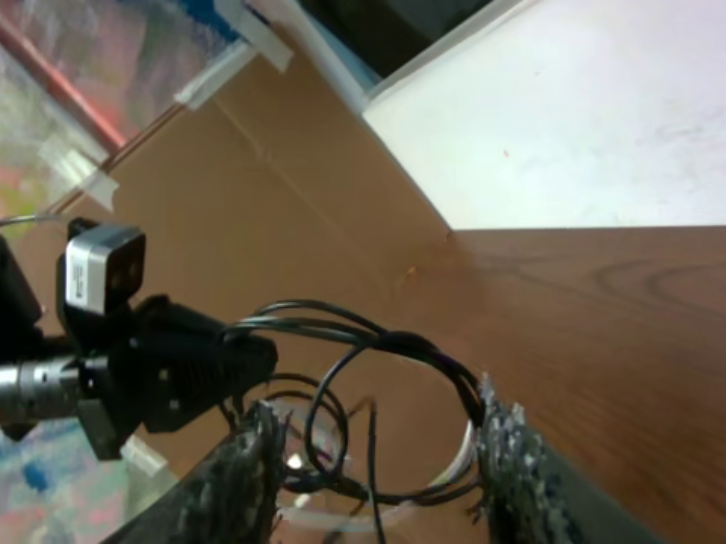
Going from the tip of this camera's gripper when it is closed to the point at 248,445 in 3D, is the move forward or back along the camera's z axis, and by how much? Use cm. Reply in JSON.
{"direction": "back", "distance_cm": 1.9}

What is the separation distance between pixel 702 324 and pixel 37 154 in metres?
1.07

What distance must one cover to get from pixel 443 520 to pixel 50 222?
2.764 feet

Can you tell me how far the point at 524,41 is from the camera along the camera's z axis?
624 mm

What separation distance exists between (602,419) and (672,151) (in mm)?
329

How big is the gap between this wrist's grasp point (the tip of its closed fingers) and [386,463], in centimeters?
65.4

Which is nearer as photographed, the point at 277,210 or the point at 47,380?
the point at 47,380

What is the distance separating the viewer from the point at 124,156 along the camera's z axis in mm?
945

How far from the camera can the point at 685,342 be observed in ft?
1.69

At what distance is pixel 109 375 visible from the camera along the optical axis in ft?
0.90

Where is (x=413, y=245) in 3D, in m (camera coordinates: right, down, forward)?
(0.121, -0.063, 1.175)

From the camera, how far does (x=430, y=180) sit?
110.4cm

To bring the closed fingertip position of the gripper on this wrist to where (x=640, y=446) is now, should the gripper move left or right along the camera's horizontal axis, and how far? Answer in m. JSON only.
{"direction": "right", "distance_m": 0.264}

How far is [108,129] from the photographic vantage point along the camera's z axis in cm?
93.5

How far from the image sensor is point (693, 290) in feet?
1.83

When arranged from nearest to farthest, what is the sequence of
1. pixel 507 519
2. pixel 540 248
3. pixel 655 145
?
pixel 507 519 → pixel 655 145 → pixel 540 248

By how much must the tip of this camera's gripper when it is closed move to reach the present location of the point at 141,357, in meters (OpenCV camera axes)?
(-0.129, 0.015, 0.190)

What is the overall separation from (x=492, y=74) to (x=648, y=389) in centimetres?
47.1

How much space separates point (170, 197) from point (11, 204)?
271 mm

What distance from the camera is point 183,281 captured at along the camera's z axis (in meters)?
1.00

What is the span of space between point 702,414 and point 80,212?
1001mm

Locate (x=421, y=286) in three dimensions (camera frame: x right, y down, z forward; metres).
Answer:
(0.128, 0.031, 1.082)

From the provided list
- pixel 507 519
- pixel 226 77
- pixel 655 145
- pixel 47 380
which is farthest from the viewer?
pixel 226 77

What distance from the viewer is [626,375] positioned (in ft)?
1.76

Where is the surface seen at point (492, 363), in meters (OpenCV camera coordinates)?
(0.188, 0.133, 0.711)

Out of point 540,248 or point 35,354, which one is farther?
point 540,248

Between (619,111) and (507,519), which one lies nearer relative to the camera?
(507,519)
